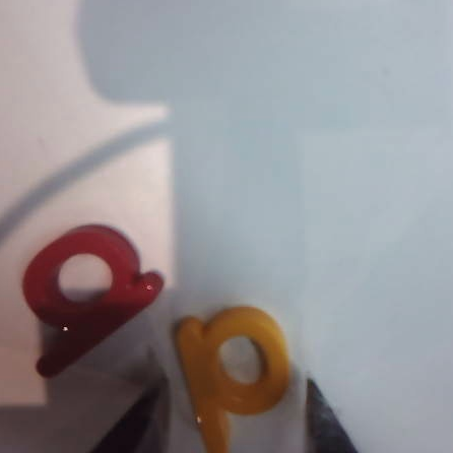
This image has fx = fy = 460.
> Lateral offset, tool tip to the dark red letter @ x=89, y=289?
3.2 centimeters to the left
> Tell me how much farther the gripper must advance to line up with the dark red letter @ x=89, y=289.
1.3 centimeters
